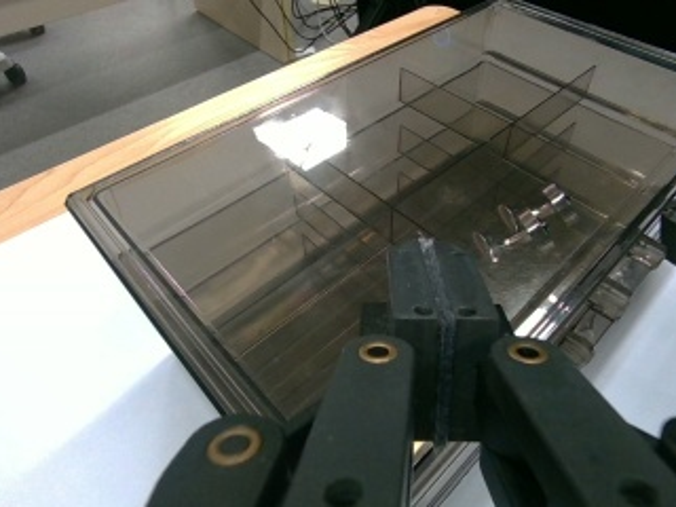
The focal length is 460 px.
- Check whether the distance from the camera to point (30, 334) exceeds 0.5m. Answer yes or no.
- no
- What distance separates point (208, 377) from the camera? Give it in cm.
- The depth is 8.8cm.
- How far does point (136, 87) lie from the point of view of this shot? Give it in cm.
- It's 151.6cm away.
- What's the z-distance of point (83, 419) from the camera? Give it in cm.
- It's 20.9cm away.
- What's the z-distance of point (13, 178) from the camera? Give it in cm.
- About 126.2cm from the camera.
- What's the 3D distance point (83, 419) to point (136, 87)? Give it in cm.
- approx 153.3cm
